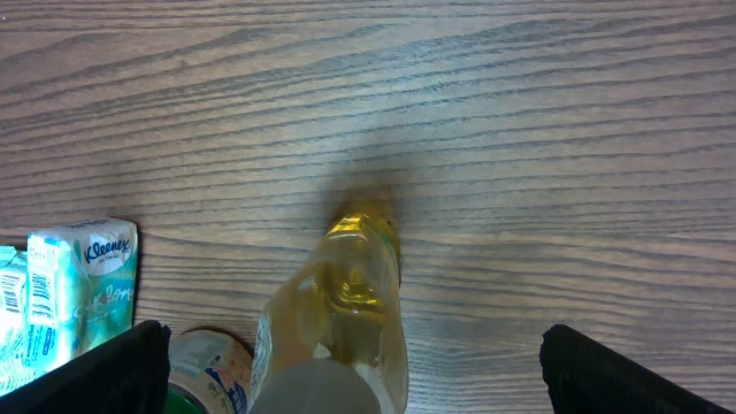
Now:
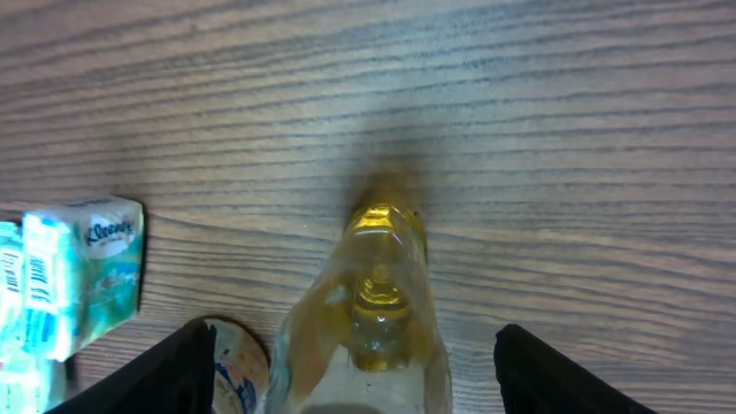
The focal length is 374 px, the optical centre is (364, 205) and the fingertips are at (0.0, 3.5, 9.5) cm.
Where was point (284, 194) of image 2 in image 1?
[269, 210]
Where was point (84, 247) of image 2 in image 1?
[84, 264]
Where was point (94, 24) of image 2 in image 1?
[93, 62]
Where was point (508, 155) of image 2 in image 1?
[469, 167]
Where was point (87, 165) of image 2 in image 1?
[85, 189]
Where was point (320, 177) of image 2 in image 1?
[301, 193]
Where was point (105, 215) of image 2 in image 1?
[102, 234]
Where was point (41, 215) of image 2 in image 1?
[45, 235]
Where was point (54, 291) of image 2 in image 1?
[56, 306]
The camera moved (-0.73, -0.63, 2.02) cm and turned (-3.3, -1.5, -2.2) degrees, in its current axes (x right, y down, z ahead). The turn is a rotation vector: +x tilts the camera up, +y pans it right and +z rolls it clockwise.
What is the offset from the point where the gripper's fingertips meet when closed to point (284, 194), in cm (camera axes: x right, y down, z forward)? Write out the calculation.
Same point in image 1: (269, 210)
Lens distortion: small
Corrected for the turn = (269, 210) rotated by (3.3, 1.5, 2.2) degrees = (280, 185)
Disparity in y = 185 - 194 = -9 px, too small to triangulate
Depth ≈ 20.8 cm
Right of the camera = (x - centre x) · depth / focal length = (284 - 364) · 20.8 / 374 = -4.4 cm
Down from the camera = (y - centre y) · depth / focal length = (194 - 205) · 20.8 / 374 = -0.6 cm
Offset = (right, down, depth) - fingertips = (-4.4, -0.6, 20.8) - (0.0, 3.5, 9.5) = (-4.4, -4.1, 11.3) cm
Would the fingertips close on that exact spot? no
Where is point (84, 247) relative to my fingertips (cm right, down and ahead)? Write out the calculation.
Same point in image 1: (84, 264)
Lens distortion: small
Corrected for the turn = (84, 264) rotated by (3.3, 1.5, 2.2) degrees = (99, 231)
Disparity in y = 231 - 247 = -16 px
Pixels from centre = 231 - 205 = 26 px
Depth = (focal length · move down - pixels from centre · move ahead) / disparity = (374 · (-0.63) - 26 · 2.02) / (-16) = (-235.62 - 52.52) / (-16) = -288.14 / (-16) = 18.0 cm
Right of the camera ≈ -13.7 cm
Down from the camera ≈ 2.1 cm
Offset = (right, down, depth) - fingertips = (-13.7, 2.1, 18.0) - (0.0, 3.5, 9.5) = (-13.7, -1.4, 8.5) cm
Would the fingertips close on that exact spot? no
